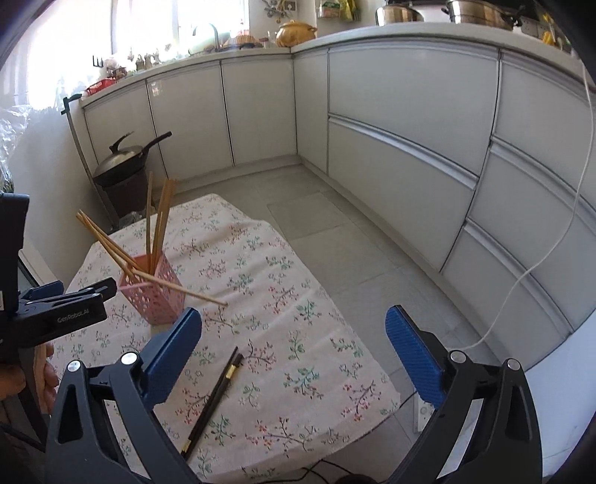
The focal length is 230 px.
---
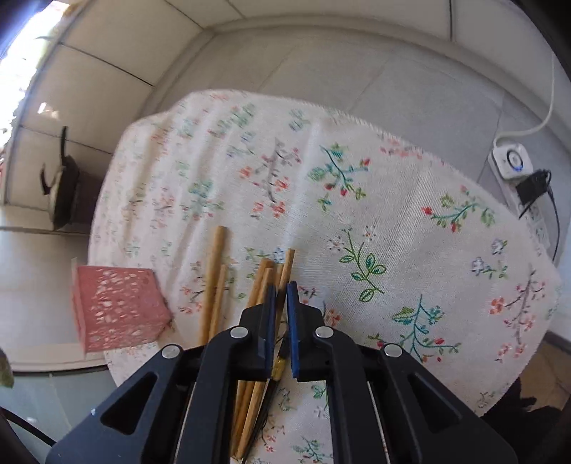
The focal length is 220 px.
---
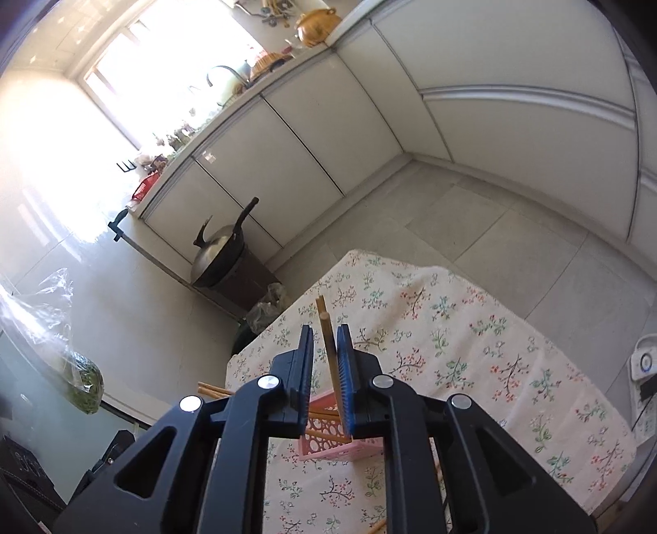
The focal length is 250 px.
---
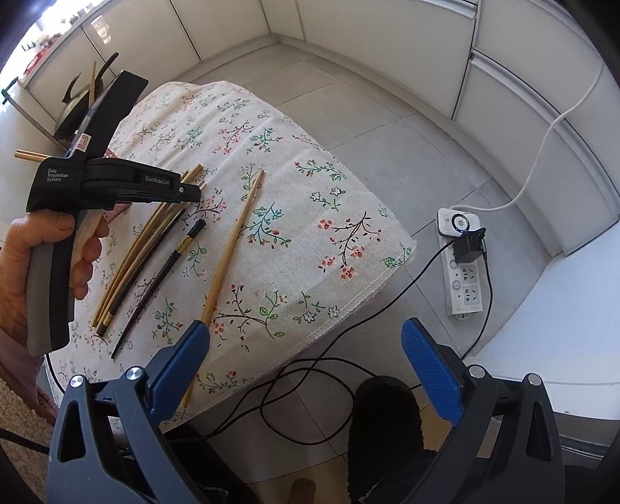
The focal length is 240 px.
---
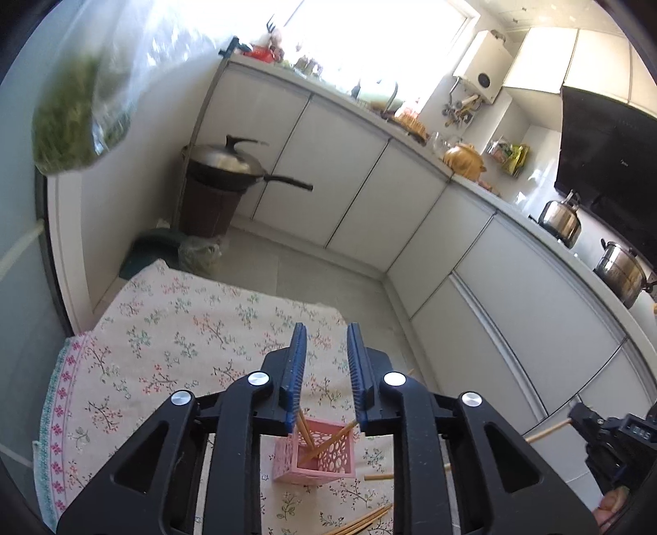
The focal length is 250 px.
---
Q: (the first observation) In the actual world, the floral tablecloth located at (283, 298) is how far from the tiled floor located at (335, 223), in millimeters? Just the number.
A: 652
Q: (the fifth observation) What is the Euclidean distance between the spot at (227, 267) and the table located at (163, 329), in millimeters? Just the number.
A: 653
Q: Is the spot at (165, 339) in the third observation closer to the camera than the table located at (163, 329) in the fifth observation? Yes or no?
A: No
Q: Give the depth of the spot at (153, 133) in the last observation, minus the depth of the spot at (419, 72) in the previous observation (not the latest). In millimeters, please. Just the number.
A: 104
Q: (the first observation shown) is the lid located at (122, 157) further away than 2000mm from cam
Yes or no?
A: No
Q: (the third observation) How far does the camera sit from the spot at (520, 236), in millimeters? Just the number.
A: 591
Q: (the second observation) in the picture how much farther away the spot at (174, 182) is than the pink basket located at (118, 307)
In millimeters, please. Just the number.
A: 66
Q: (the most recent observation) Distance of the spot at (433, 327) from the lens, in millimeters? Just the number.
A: 1024
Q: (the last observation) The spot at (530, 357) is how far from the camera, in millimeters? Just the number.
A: 574
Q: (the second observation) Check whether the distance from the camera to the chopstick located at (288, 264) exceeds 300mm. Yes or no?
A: No
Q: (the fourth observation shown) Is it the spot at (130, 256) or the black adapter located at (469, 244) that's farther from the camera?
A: black adapter located at (469, 244)
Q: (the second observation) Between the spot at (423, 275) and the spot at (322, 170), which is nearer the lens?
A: spot at (423, 275)
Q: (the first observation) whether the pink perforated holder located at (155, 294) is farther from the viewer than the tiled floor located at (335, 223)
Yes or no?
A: No
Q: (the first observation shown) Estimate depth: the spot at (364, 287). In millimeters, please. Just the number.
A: 712
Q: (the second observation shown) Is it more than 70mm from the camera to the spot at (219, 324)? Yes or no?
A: Yes
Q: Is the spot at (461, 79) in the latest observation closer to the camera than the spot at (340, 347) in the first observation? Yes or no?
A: No
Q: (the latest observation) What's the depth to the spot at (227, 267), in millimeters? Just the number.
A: 981
